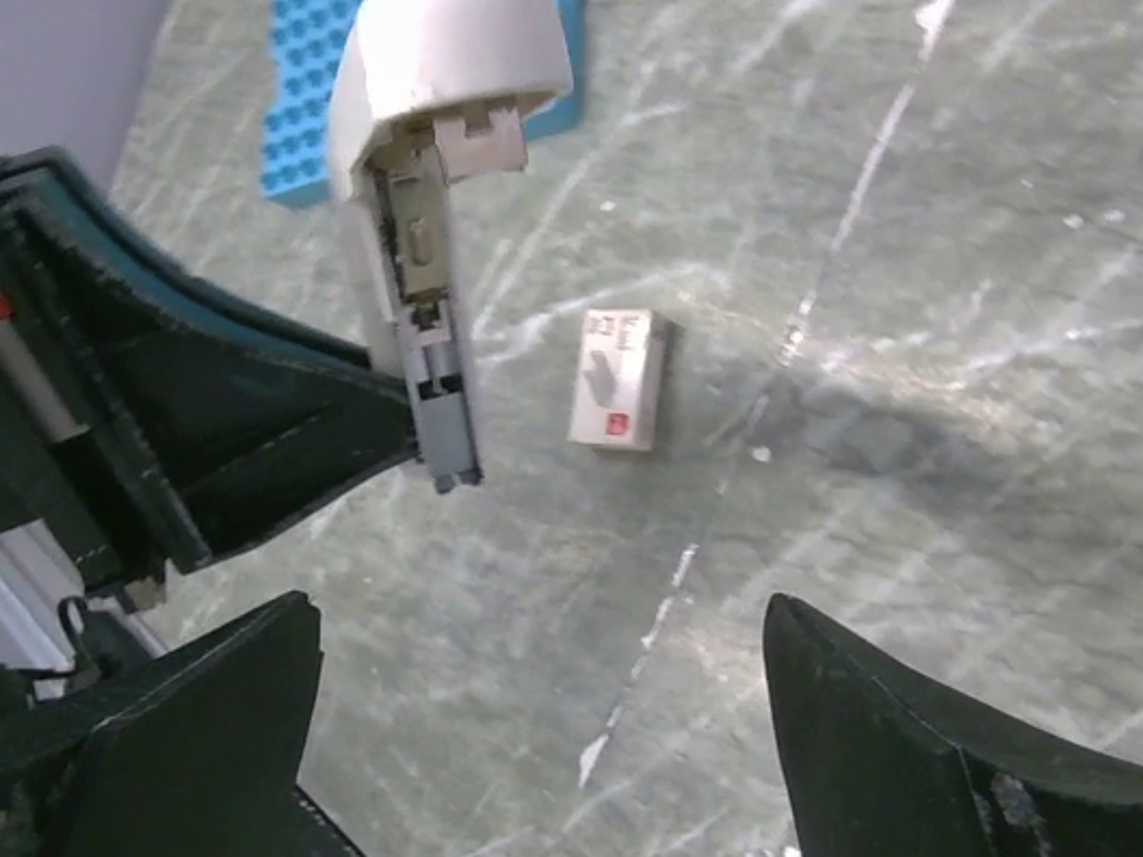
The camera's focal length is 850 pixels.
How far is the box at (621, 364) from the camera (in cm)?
33.4
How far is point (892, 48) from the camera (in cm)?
29.6
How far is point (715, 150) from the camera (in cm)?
33.2
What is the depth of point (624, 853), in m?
0.334
